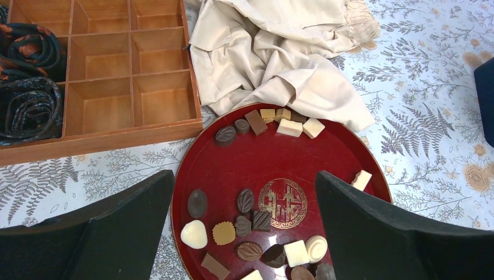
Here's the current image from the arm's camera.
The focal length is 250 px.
### Which direction, right or left, would a camera pan that heads away from the cloth located at column 31, row 97?
right

### When adding a border on one side to centre the cloth located at column 31, row 97, which side gets the border, right or left?
left

